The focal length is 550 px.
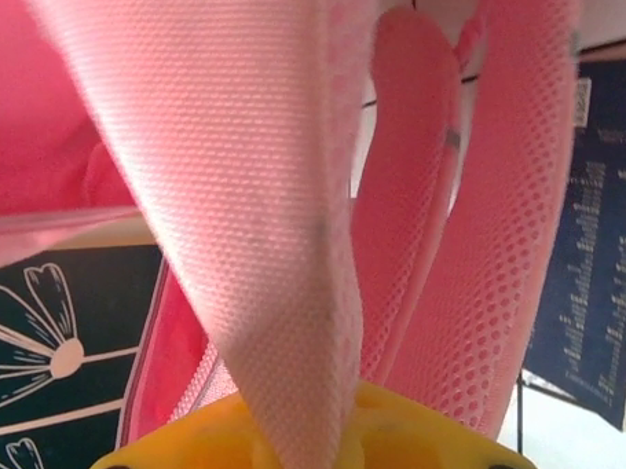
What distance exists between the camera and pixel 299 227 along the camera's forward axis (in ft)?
0.220

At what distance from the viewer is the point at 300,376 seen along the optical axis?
69 millimetres

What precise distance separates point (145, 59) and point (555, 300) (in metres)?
0.304

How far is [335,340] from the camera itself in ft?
0.223

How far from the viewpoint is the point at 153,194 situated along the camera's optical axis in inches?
2.87

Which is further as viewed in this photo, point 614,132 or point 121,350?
point 121,350

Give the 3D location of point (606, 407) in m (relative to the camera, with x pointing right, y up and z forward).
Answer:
(0.154, -0.091, 0.293)

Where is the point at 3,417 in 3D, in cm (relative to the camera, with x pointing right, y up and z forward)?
(-30.8, -18.2, 53.7)

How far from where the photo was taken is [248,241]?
69mm

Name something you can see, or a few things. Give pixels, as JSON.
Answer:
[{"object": "pink mesh strap", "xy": [268, 146]}]

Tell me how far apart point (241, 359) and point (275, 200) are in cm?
2.1

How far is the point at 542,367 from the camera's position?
33.2 cm

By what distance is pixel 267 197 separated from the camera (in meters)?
0.068

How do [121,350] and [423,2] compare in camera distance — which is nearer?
[423,2]

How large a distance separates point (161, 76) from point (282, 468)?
0.166 ft

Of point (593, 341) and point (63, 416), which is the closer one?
point (593, 341)

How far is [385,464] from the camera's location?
0.240ft
